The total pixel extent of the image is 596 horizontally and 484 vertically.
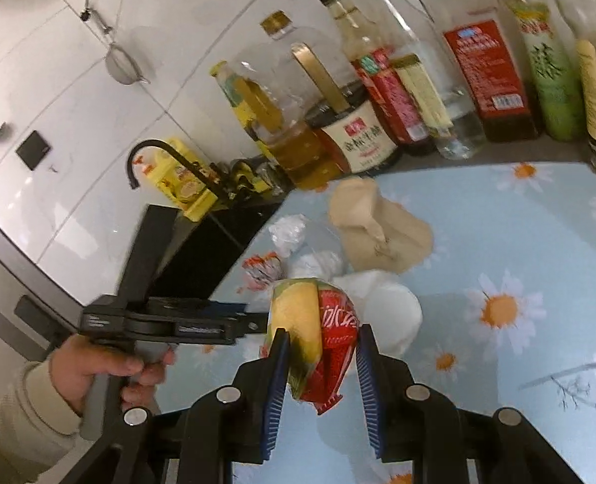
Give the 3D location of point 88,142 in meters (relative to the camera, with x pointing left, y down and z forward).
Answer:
(0.609, -0.294, 0.705)

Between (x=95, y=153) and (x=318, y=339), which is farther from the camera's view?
(x=95, y=153)

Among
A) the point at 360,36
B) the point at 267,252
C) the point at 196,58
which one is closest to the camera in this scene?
the point at 360,36

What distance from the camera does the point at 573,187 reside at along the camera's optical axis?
0.601 ft

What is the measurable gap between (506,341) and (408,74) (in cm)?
25.8

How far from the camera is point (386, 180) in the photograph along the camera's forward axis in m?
0.378

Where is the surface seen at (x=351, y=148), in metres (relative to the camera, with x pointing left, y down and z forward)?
(-0.067, -0.121, 0.380)

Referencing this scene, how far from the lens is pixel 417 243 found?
24.8cm

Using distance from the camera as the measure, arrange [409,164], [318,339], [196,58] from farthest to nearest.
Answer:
[196,58] > [409,164] > [318,339]

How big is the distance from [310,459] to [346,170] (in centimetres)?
35.4

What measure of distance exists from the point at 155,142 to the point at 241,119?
11.51 inches

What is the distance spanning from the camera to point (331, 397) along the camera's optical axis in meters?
0.120

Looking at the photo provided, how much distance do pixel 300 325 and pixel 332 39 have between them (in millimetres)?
366

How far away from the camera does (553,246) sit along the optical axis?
0.561 ft

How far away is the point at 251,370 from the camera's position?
0.092 meters

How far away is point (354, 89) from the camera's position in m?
0.356

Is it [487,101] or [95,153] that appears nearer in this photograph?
[487,101]

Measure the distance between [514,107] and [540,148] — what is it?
0.167 ft

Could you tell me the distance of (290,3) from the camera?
343mm

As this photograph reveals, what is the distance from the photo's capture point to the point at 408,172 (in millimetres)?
359

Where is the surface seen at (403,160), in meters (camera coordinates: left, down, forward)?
(-0.140, -0.112, 0.388)

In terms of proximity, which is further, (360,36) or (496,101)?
(360,36)

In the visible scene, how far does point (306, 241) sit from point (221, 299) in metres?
0.157
